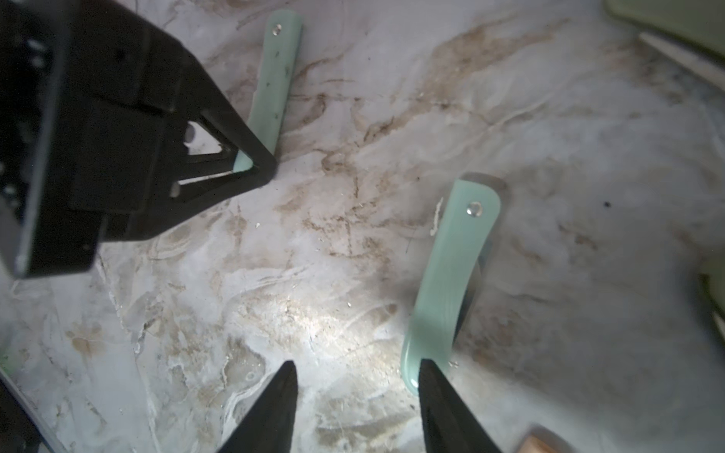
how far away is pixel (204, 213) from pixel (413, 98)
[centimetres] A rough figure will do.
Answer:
15 centimetres
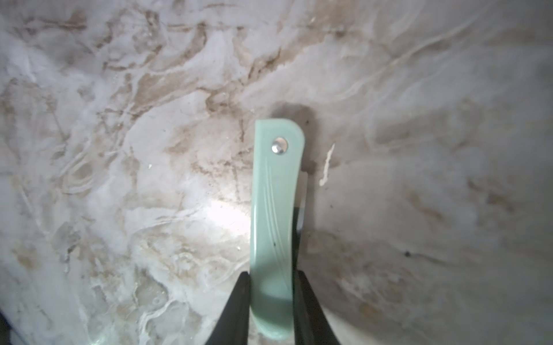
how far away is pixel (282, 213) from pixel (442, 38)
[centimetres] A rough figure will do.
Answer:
8 centimetres
